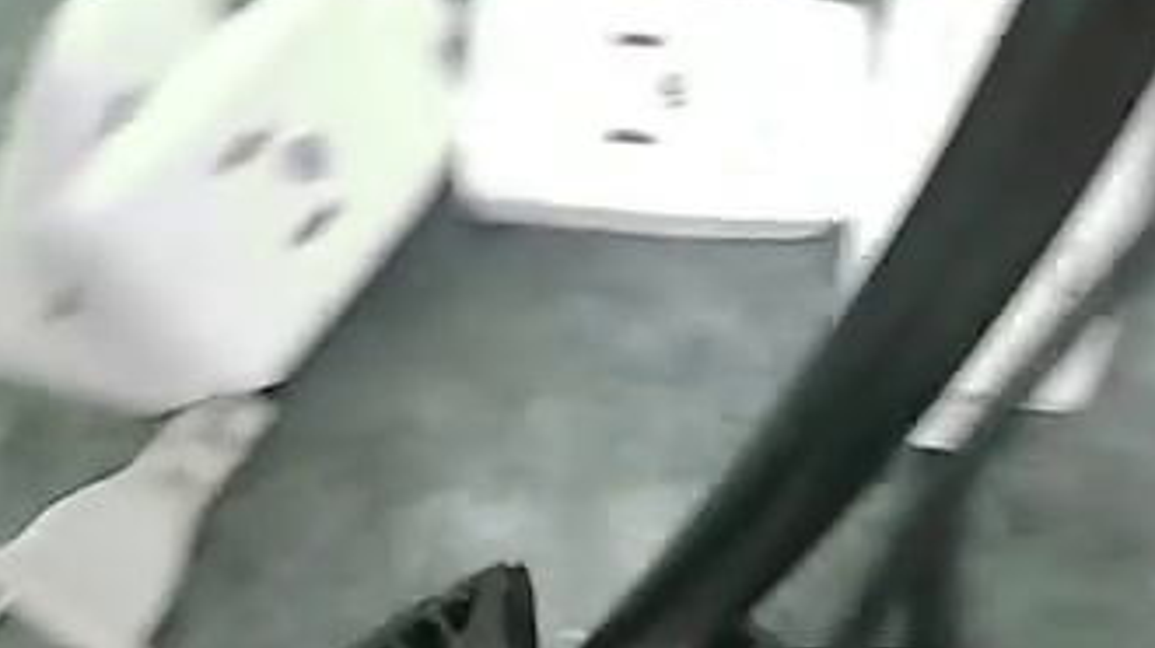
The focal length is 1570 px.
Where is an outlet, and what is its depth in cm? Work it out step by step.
Pixel: (652, 106)
Endpoints: (464, 84), (854, 123)
Size in pixels = sqrt((854 - 464)^2 + (123 - 84)^2) = 392 px
Actual size ≈ 4.9 cm
Depth = focal length * actual size / size in pixels = 1570 * 4.9 / 392 = 19.6 cm
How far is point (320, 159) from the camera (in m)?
0.19
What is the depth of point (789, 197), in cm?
19.3
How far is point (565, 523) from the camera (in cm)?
21.1
